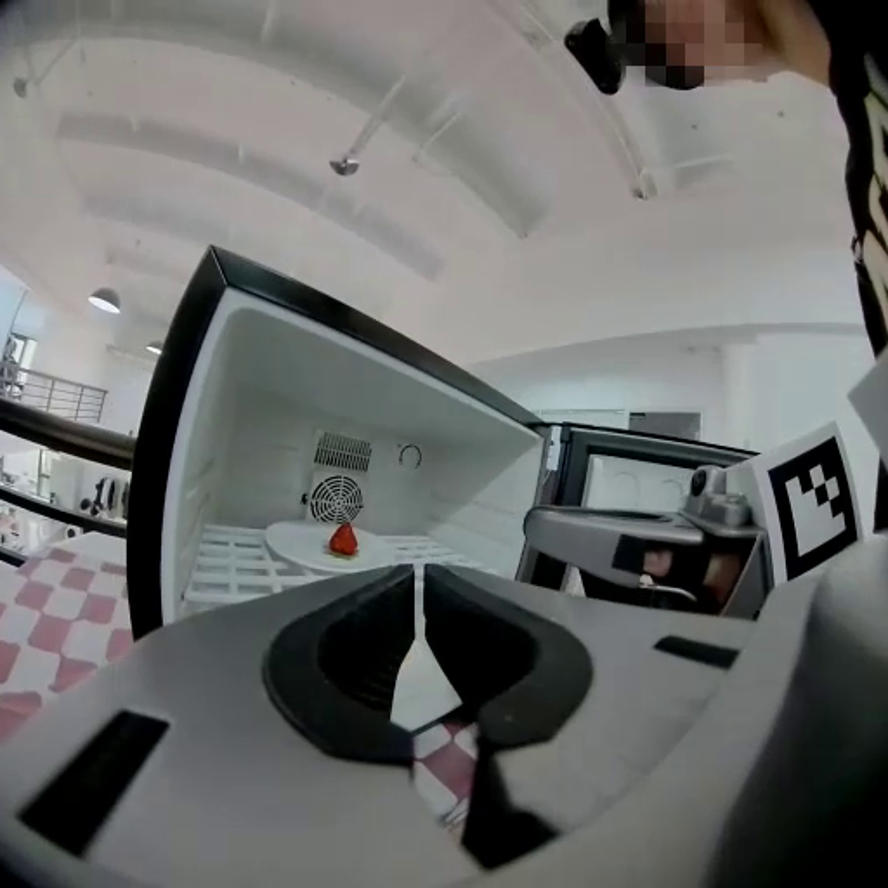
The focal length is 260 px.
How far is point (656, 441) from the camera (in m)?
0.249
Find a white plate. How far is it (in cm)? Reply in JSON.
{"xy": [293, 541], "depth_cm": 27.4}
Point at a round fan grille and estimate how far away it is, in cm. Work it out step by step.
Location: (337, 498)
Endpoints: (309, 499), (361, 499)
Size in pixels = 361 − 309 = 52 px
Real size ≈ 7.7 cm
Distance = focal length × real size / size in pixels = 260 × 7.7 / 52 = 38.5 cm
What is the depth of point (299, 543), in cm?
27.4
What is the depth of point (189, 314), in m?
0.105
